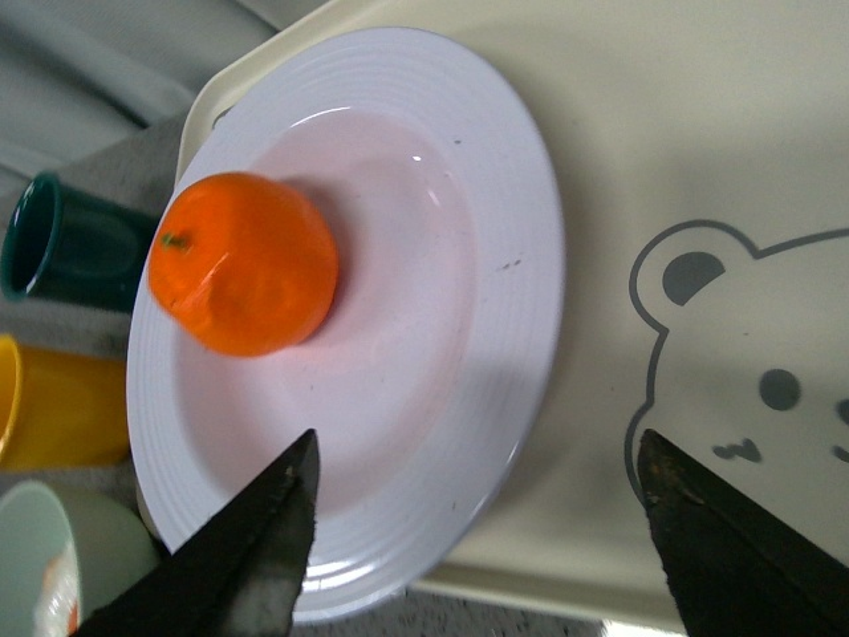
### side-to-side offset of the dark green mug at <74, 246> from fingertips
A) left by 19.0 centimetres
B) right by 19.0 centimetres
A

### Quick check: fingertips to the dark green mug at <74, 246>, along the approach axis, how far?
A) 11.9 centimetres
B) 17.8 centimetres
C) 26.7 centimetres
B

